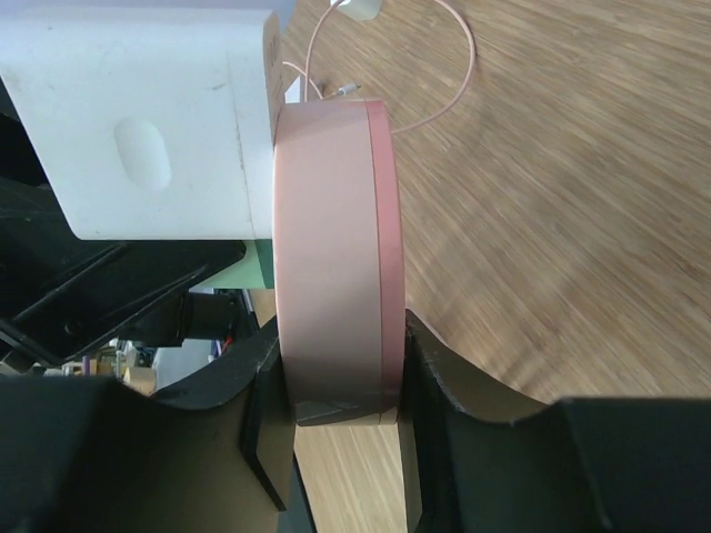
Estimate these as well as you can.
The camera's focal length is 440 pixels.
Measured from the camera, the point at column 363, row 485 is 331 millimetres away.
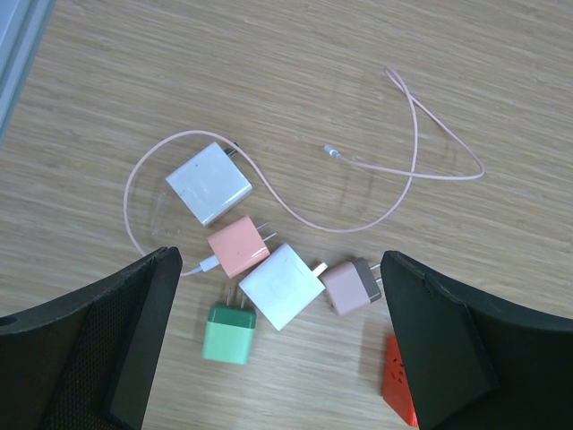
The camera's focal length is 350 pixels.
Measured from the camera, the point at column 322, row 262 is 319 millimetres away.
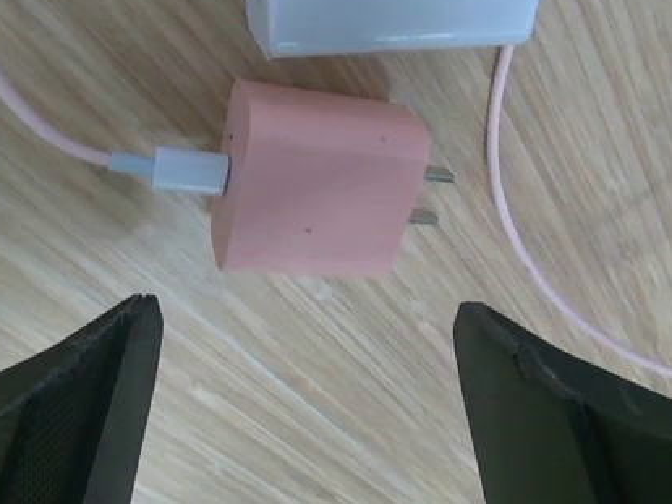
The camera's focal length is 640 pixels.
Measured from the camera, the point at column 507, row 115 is 174 millimetres away.
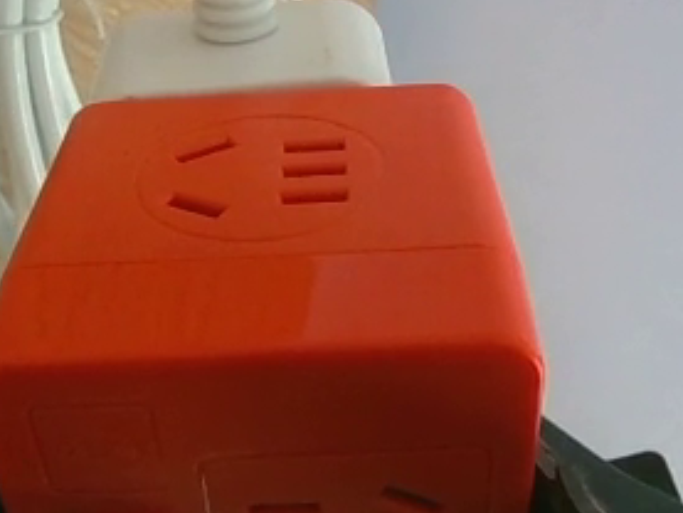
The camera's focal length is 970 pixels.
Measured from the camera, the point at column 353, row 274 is 102 millimetres away.
